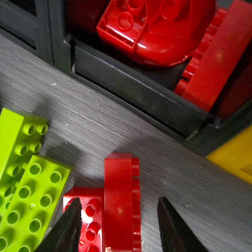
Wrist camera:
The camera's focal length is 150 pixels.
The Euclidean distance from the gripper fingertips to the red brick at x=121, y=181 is 1.3 centimeters.
